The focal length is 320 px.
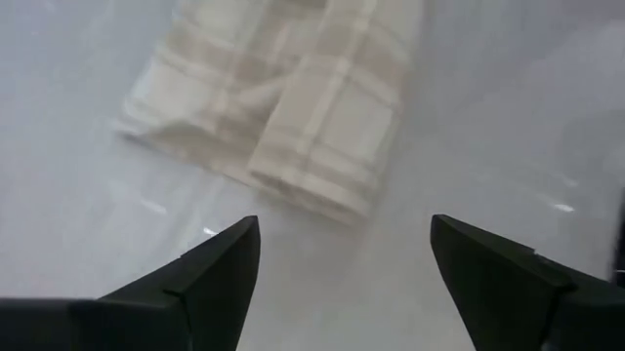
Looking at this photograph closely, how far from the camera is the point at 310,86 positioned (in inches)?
9.55

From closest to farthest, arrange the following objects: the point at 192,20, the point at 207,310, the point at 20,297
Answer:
1. the point at 207,310
2. the point at 20,297
3. the point at 192,20

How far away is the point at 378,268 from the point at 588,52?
287 mm

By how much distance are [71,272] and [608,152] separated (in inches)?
16.63

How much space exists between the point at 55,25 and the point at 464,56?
0.318m

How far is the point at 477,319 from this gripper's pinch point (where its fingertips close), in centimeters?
4.6

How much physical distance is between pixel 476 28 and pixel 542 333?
0.289 meters

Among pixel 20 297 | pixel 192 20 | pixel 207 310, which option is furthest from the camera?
pixel 192 20

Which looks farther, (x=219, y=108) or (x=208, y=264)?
(x=219, y=108)

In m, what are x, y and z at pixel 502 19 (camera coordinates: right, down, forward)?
(0.171, -0.146, 0.285)

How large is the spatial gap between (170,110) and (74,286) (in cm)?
12.6

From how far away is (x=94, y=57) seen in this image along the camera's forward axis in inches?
8.82

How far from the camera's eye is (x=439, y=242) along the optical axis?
10.0 cm

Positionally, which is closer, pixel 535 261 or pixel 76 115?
pixel 535 261

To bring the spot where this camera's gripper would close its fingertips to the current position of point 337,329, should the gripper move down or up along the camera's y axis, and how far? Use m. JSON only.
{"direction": "down", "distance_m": 0.082}

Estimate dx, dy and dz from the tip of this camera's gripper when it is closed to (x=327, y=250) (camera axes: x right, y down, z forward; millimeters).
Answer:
(-1, 31, 111)

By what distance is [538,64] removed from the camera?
0.281 m

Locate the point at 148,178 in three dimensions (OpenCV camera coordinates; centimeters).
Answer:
(-11.2, 0.0, 21.3)

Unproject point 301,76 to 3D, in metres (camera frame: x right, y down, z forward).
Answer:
(-0.011, -0.079, 0.243)

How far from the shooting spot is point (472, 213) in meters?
0.241

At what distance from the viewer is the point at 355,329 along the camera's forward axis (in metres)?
0.213

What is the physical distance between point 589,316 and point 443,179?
7.92 inches

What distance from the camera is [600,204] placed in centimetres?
25.9

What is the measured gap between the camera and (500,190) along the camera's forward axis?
0.248 meters

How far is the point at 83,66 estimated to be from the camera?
0.222m

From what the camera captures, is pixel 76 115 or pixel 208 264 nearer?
pixel 208 264

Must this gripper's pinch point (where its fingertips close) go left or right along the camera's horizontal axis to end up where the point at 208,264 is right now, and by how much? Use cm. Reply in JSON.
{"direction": "left", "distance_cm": 3.4}
